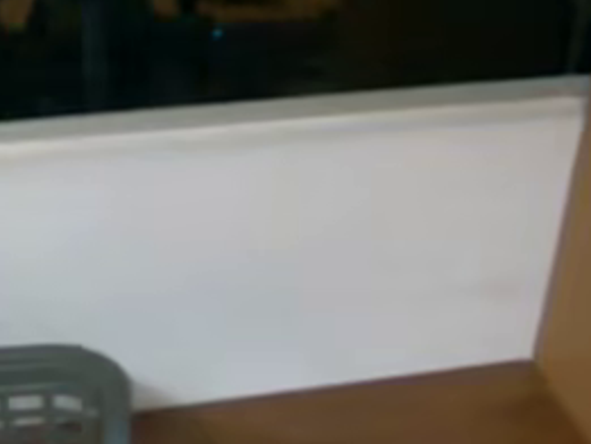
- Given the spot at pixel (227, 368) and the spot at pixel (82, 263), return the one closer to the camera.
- The spot at pixel (82, 263).
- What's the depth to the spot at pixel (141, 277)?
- 32 inches.
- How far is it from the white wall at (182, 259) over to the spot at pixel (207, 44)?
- 26 inches.
